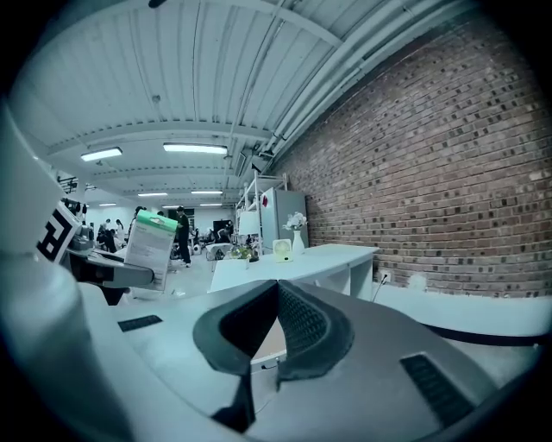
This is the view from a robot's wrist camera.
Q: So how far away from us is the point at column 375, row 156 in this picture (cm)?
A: 99.0 centimetres
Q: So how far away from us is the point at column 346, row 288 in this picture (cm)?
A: 81.5 centimetres
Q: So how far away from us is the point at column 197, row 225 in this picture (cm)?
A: 447.0 centimetres
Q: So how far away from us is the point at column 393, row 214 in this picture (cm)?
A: 89.3 centimetres
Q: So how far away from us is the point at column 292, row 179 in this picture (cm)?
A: 231.8 centimetres
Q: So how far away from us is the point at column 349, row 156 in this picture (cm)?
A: 125.1 centimetres
